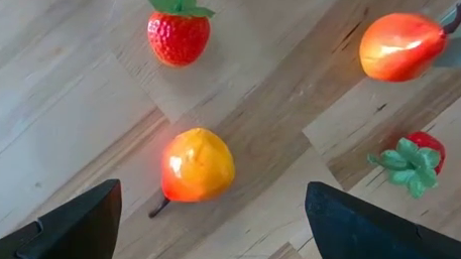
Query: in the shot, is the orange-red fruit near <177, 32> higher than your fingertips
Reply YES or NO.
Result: YES.
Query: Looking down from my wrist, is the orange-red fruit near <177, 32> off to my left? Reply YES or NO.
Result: YES
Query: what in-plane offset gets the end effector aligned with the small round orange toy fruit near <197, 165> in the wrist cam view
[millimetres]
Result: Shift 4 mm left and 2 mm up.
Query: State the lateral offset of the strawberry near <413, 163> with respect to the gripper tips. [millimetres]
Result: Best guess: 104 mm right.
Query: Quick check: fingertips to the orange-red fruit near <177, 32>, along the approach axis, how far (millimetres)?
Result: That'd be 41 mm.
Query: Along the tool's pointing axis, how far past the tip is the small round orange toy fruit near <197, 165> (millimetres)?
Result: Around 24 mm to go.
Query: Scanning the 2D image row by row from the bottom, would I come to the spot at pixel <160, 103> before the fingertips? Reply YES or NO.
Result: NO.
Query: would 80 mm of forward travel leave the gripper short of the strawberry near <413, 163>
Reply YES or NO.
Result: NO
